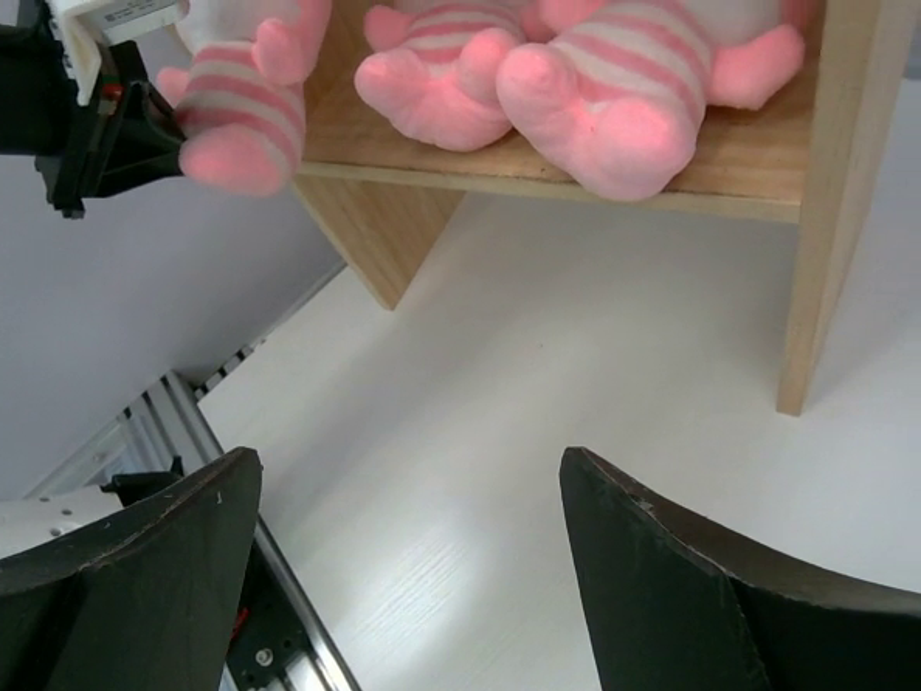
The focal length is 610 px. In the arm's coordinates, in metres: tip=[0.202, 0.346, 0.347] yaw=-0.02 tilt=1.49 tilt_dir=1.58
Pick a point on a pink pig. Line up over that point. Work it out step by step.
Pink pig: pixel (608, 99)
Going straight down, the gripper lands at: (608, 674)
Gap right in the picture ≈ 0.076 m
Gap up in the picture ≈ 0.194 m
Picture right, in the arm's axes = (cos(yaw), sin(yaw)) = (cos(-0.02), sin(-0.02)) = (1.000, -0.020)
Picture up, in the arm's axes = (-sin(yaw), cos(yaw)) = (0.020, 1.000)
Move = gap right × picture right + gap up × picture up = 0.076 × (1.000, -0.020) + 0.194 × (0.020, 1.000) = (0.080, 0.192) m
Goal = tip + move = (0.202, 0.346) + (0.080, 0.192) = (0.282, 0.538) m
Distance to move = √(0.080² + 0.192²) = 0.208 m
Lined up before moving (within 0.02 m)? 0.208 ≥ 0.02, so no
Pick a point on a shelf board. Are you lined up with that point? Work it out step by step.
Shelf board: pixel (746, 171)
Going straight down, the gripper lands at: (608, 674)
Gap right in the picture ≈ 0.132 m
Gap up in the picture ≈ 0.184 m
Picture right, in the arm's axes = (cos(yaw), sin(yaw)) = (cos(-0.02), sin(-0.02)) = (1.000, -0.020)
Picture up, in the arm's axes = (-sin(yaw), cos(yaw)) = (0.020, 1.000)
Move = gap right × picture right + gap up × picture up = 0.132 × (1.000, -0.020) + 0.184 × (0.020, 1.000) = (0.136, 0.181) m
Goal = tip + move = (0.202, 0.346) + (0.136, 0.181) = (0.338, 0.527) m
Distance to move = √(0.136² + 0.181²) = 0.226 m
Lined up (within 0.02 m)? 0.226 ≥ 0.02, so no
